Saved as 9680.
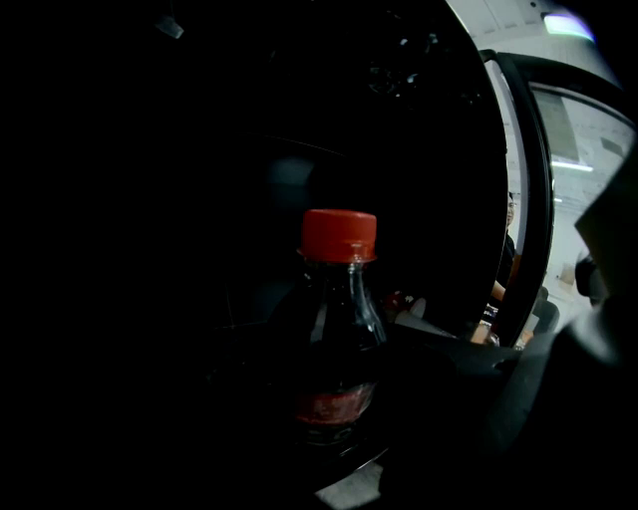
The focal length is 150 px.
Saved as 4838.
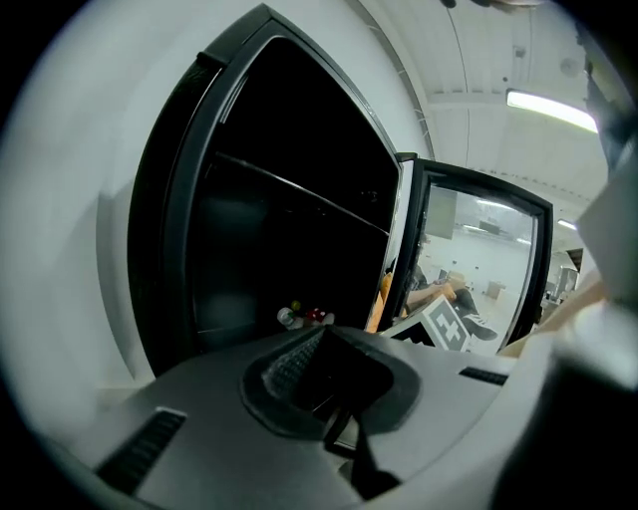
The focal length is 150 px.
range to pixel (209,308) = 32.9 cm.
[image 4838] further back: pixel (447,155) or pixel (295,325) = Pixel (447,155).
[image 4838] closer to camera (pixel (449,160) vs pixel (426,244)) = Pixel (426,244).
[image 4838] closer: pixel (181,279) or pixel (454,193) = Pixel (181,279).
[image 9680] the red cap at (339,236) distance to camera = 7.8 cm.
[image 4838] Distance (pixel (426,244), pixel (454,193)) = 13.1 cm.
